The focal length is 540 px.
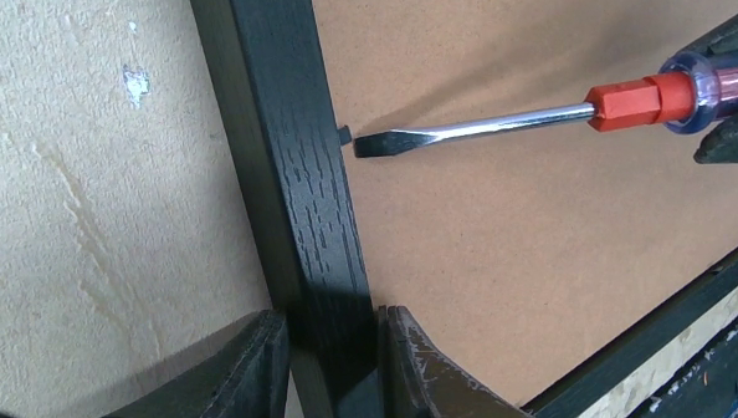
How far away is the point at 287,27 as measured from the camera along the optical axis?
117mm

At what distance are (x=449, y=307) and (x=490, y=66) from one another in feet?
0.244

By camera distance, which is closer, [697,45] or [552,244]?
[697,45]

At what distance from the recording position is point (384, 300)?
0.154 meters

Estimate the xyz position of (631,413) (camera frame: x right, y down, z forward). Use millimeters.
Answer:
(145, 113, 291)

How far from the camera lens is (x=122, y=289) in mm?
127

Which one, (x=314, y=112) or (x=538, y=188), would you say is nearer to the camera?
(x=314, y=112)

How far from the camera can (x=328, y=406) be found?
0.142 m

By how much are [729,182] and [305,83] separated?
9.36 inches

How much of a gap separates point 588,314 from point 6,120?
0.202 m

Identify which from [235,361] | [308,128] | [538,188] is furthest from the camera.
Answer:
[538,188]

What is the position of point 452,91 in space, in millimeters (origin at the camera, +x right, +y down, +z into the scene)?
(24, -33, 154)

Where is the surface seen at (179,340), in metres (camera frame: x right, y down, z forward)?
(-0.050, 0.034, 0.138)

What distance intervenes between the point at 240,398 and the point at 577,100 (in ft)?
0.494

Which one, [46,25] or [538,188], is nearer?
[46,25]

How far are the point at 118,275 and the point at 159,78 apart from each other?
4.7 centimetres

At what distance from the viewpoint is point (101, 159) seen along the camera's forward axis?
120 millimetres

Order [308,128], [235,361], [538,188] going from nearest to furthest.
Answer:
1. [235,361]
2. [308,128]
3. [538,188]

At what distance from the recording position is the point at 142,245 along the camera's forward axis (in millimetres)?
128

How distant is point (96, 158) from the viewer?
4.70 inches

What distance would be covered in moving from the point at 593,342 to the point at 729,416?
9.06 inches

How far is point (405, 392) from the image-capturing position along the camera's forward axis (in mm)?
85

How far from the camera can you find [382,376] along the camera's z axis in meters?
0.136
